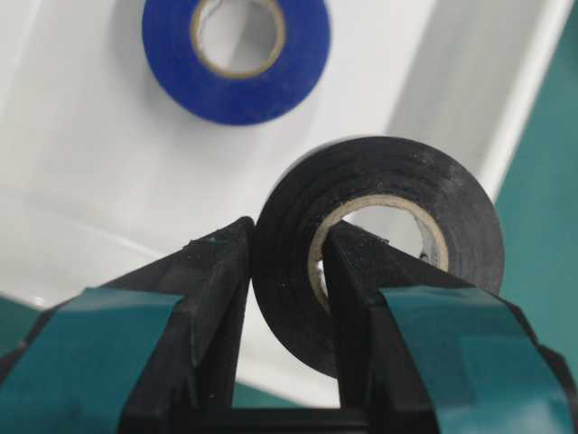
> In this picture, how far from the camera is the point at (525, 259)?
10.4 in
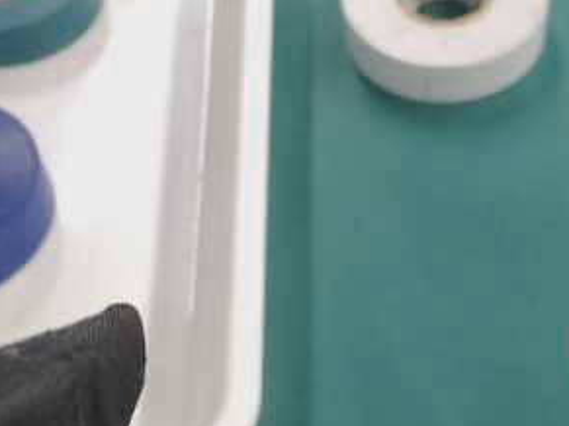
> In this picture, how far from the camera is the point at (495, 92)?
17.7 in
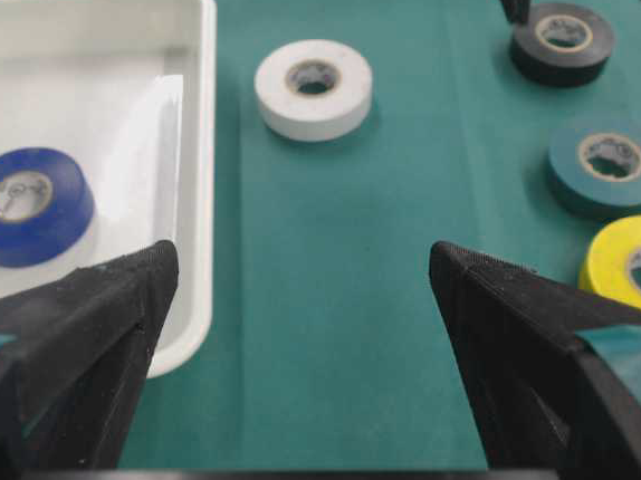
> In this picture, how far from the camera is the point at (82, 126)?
18.4 in
